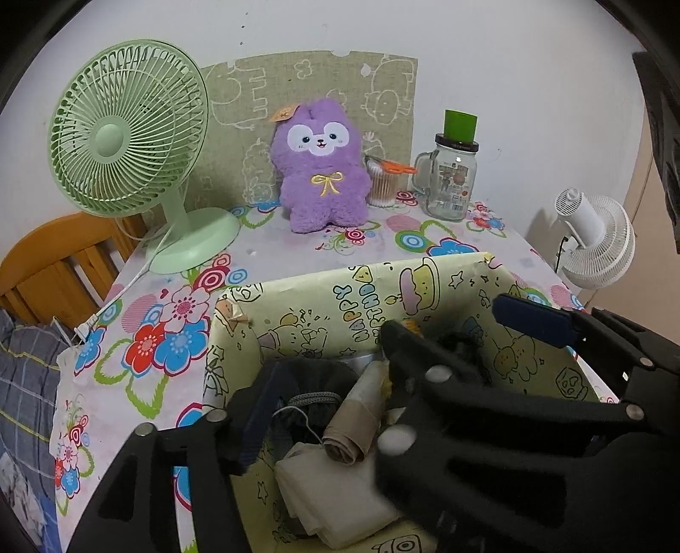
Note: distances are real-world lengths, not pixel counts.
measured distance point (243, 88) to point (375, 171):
27.0 cm
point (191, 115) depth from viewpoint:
18.5 cm
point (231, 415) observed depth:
7.5 cm
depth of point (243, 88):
30.3 cm
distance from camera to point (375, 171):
39.3 cm
